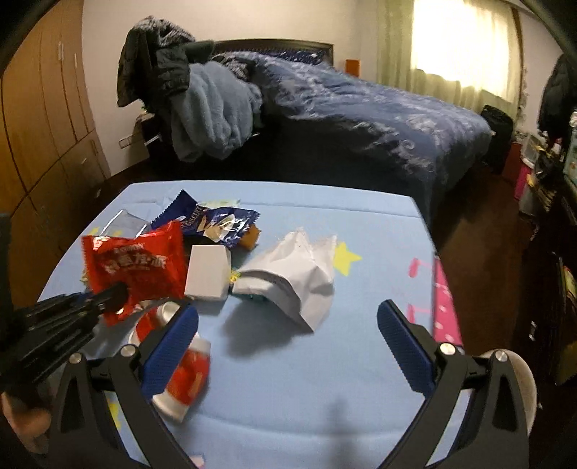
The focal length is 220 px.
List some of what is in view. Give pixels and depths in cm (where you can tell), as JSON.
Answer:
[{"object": "dark blue duvet", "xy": [360, 119], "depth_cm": 50.6}, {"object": "white box", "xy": [207, 272], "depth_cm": 18.9}, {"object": "pale round bin", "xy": [519, 375]}, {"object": "red cup-like wrapper", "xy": [180, 364]}, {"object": "white pouch", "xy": [292, 278], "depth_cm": 15.0}]

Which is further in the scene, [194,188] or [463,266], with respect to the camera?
[463,266]

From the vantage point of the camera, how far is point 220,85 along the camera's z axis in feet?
1.893

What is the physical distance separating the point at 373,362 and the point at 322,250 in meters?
0.117

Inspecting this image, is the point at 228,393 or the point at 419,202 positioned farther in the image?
the point at 419,202

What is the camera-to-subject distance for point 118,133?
4.529 ft

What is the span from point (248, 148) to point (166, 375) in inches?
32.80

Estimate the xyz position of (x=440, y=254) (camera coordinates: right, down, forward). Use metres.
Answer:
(0.711, 0.068, 0.866)

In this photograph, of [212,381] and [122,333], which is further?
[122,333]

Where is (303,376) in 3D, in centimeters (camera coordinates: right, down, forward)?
(1.0, 10.3, 14.5)

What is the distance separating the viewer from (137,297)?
0.166 meters

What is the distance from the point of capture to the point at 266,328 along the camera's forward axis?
177mm

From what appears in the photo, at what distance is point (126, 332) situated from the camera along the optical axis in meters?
0.163

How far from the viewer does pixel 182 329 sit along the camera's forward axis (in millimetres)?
89

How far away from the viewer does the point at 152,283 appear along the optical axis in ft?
0.549

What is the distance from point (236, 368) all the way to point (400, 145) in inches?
20.76

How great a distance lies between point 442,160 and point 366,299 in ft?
1.575

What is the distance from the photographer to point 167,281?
0.172 meters
